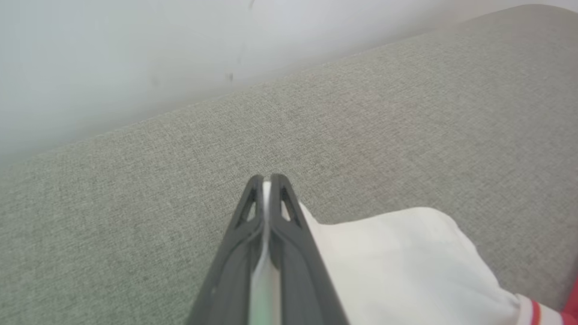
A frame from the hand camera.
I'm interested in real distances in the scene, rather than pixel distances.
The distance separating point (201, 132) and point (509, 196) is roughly 0.205 metres.
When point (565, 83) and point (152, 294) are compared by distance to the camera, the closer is point (152, 294).
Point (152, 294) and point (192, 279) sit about 0.017 metres from each other.
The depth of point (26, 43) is 0.214 metres.
